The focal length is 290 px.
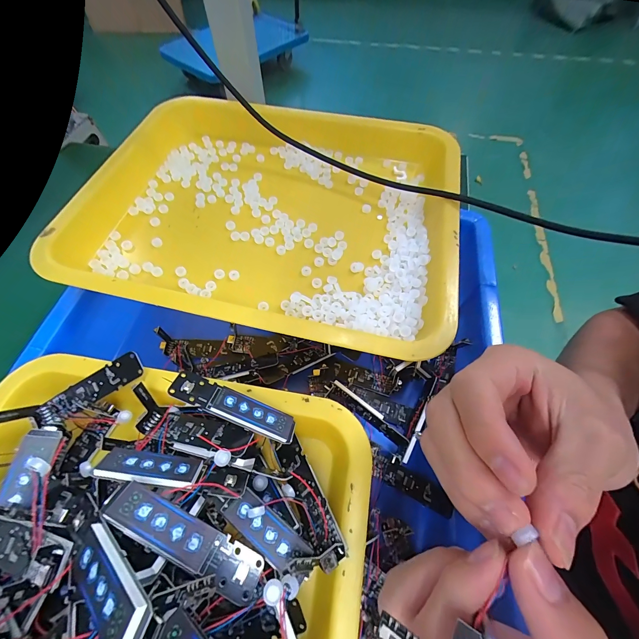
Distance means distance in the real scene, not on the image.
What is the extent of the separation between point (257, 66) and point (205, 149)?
12.7 cm

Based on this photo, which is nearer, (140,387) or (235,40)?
(140,387)

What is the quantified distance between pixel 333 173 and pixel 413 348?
0.688 feet

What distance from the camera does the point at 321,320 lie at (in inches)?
9.25

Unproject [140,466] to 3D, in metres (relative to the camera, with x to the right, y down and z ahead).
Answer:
(-0.095, 0.078, 0.155)

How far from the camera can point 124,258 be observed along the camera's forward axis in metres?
0.257

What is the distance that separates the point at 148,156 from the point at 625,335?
0.485 metres

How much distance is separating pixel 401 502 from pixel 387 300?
0.534 ft

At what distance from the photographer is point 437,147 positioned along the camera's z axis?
30.1cm

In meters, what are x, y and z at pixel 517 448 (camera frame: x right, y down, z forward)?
(0.070, 0.045, 0.103)

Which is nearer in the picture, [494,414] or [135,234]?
[494,414]

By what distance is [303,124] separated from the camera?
311mm

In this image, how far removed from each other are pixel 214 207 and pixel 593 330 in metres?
0.387

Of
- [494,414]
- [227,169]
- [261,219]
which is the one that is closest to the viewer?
[494,414]

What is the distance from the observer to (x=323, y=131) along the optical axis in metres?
0.313

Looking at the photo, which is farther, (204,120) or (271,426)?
(204,120)

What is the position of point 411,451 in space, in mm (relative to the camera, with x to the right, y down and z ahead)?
(74, 107, 236)

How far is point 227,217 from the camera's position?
28.3cm

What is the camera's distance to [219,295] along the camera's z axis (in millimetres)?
245

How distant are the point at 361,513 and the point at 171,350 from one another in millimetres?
222

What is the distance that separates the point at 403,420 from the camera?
0.262m

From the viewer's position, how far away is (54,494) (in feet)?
0.566

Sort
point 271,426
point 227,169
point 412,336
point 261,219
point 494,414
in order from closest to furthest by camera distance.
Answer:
point 494,414 < point 271,426 < point 412,336 < point 261,219 < point 227,169
